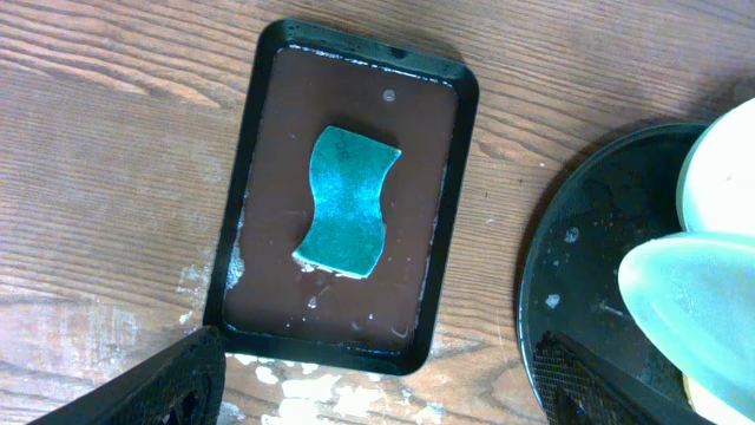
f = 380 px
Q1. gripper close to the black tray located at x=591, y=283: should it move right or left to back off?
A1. Left.

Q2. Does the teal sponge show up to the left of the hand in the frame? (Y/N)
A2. Y.

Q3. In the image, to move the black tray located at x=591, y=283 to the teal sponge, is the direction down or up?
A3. Up.

